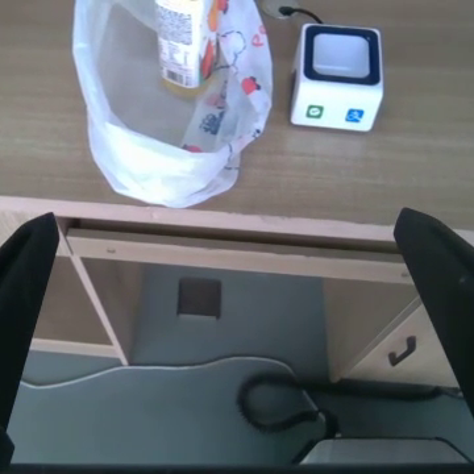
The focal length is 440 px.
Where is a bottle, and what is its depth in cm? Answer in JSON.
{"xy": [182, 21], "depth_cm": 46.7}
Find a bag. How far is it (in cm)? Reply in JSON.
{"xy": [186, 169], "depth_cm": 39.1}
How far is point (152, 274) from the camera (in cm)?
121.0
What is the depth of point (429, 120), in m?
0.533
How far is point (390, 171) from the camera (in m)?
0.487
